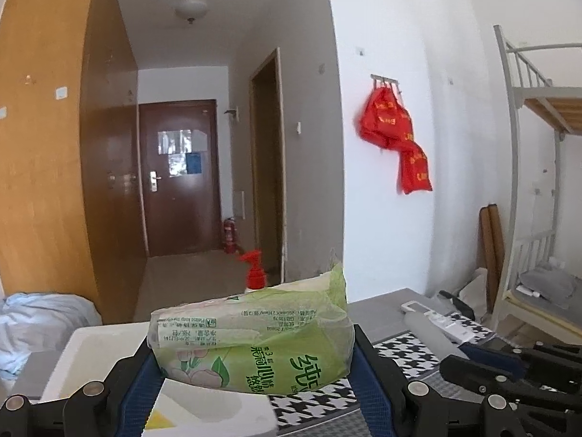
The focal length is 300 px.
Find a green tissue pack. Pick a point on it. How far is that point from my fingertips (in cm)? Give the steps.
Where the fingertips would meet: at (254, 328), depth ≈ 13.1 cm
Green tissue pack: at (252, 344), depth ≈ 9.7 cm
Forward = object depth − fingertip depth = 9.7 − 13.1 = -3.4 cm
Right of the fingertips ≈ 0.0 cm
Down from the fingertips ≈ -0.3 cm
Distance = √(forward² + right² + down²) = √((-3.4)² + 0.0² + (-0.3)²) = 3.4 cm
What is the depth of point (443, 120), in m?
1.516
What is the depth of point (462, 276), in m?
1.912
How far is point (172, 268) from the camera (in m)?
3.372
